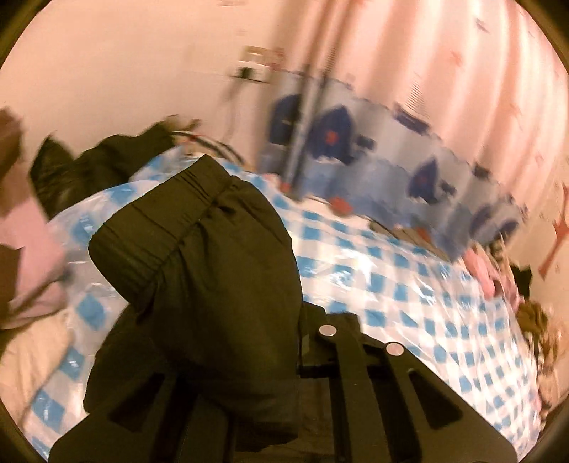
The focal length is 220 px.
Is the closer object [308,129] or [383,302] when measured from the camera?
[383,302]

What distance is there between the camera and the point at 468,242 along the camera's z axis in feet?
2.534

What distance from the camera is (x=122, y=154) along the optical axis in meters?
0.407

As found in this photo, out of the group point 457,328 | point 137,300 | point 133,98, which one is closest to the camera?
point 137,300

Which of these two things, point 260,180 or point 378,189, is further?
point 378,189

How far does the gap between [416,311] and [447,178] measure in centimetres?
62.9

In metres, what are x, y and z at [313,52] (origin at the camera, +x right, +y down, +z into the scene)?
(0.110, -0.631, 0.589)

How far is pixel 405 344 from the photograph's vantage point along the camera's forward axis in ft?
1.514

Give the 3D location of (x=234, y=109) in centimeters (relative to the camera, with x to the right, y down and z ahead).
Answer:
(-20.9, -52.6, 83.9)

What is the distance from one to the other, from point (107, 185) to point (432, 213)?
1.218 metres

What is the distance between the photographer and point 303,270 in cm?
58.7

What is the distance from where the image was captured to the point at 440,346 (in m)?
0.458

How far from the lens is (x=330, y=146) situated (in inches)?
30.66

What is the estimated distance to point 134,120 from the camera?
719 millimetres

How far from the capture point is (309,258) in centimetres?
61.0

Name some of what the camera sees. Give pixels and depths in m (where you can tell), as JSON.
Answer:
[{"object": "checked cover", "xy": [409, 271], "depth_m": 0.651}, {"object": "pink garment", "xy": [32, 256]}, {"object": "blue patterned panel", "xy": [356, 157], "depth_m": 0.786}]

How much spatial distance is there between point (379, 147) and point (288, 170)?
36.3 centimetres

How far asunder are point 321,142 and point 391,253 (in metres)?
0.463
